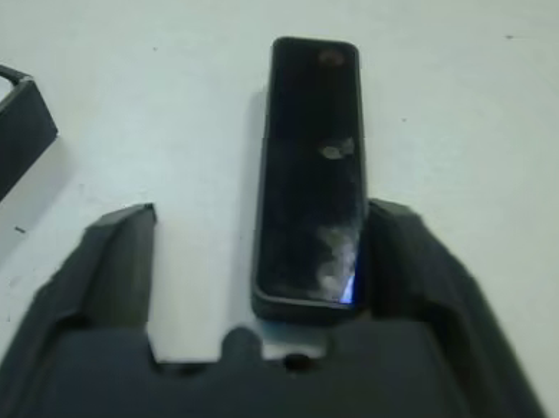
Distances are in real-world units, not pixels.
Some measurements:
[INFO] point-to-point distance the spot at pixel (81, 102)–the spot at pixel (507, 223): 0.133 m
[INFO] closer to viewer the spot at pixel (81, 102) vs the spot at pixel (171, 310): The spot at pixel (171, 310)
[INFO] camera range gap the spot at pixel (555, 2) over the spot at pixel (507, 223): 0.071 m
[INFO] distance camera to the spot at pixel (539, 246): 0.122 m
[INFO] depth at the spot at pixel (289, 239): 0.100 m
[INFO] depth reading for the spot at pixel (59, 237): 0.107 m
